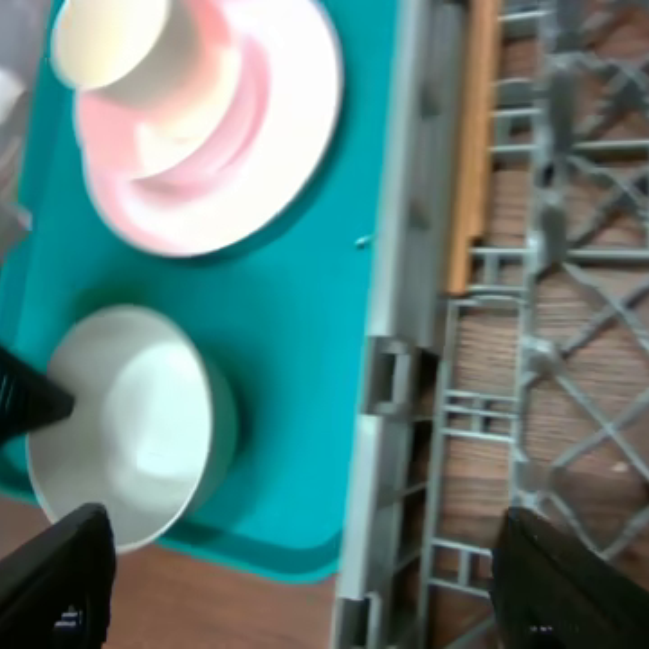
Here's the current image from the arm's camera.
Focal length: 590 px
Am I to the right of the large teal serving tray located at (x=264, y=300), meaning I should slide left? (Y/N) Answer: Y
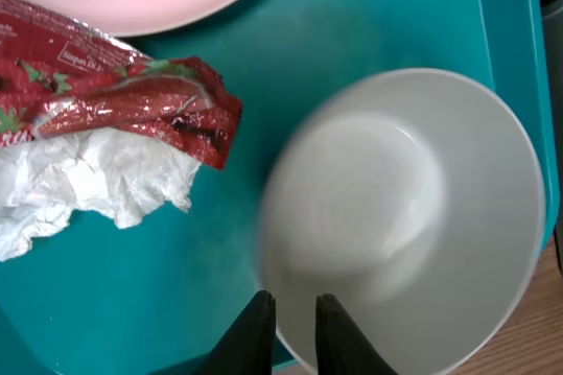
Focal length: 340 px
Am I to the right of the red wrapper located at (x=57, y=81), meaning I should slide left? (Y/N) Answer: Y
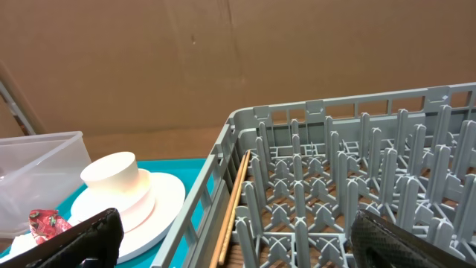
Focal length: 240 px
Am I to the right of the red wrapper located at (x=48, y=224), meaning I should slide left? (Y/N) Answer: Y
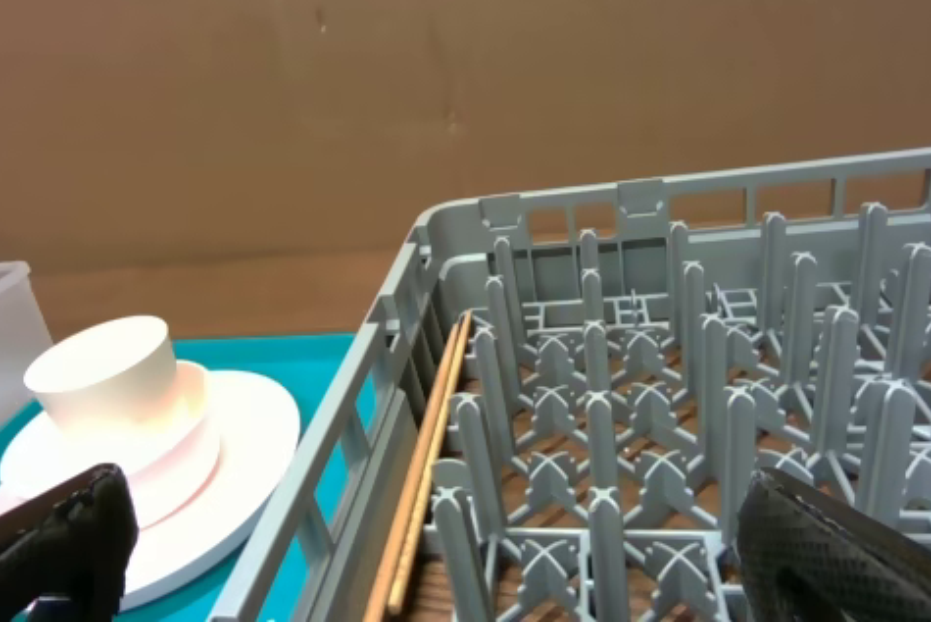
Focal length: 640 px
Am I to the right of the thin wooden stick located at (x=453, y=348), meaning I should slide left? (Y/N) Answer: N
